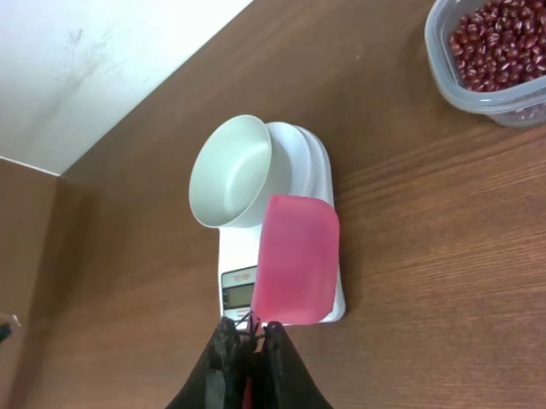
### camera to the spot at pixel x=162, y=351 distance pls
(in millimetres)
Roughly 493 millimetres.

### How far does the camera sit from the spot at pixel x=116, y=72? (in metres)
Roughly 0.733 metres from the viewpoint.

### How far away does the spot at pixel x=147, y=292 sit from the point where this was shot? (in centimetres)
Maybe 56.0 centimetres.

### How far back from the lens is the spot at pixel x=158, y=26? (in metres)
Close to 0.646 metres.

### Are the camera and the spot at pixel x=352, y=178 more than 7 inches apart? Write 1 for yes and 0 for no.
1

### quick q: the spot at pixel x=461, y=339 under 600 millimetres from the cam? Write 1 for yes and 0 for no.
1

